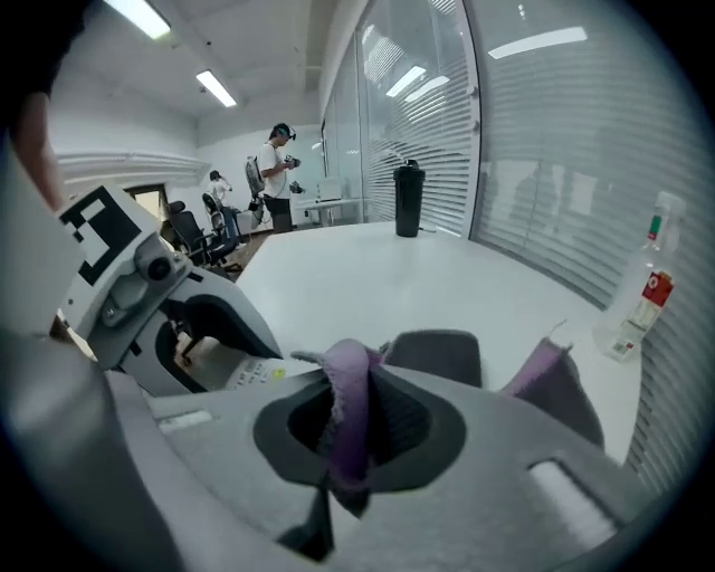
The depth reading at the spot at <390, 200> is 927 mm.
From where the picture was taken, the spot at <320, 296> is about 237 mm away.
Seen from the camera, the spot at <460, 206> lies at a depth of 462 mm.
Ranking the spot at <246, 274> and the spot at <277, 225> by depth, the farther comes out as the spot at <277, 225>.
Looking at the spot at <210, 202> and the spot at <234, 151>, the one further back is the spot at <234, 151>.
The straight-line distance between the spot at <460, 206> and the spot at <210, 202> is 3708 mm.
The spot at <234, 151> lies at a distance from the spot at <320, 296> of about 4847 mm.
